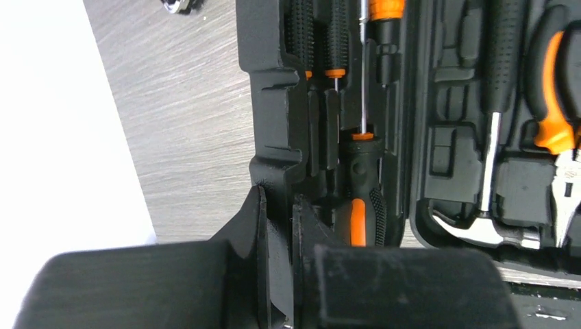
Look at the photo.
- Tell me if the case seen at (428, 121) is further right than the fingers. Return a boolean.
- true
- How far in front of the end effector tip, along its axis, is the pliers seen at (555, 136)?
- 2.3in
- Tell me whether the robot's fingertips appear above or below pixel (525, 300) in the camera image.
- above
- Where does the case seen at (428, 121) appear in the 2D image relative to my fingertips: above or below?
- above
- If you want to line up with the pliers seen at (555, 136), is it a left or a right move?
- right
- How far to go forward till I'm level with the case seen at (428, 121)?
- 3.5in
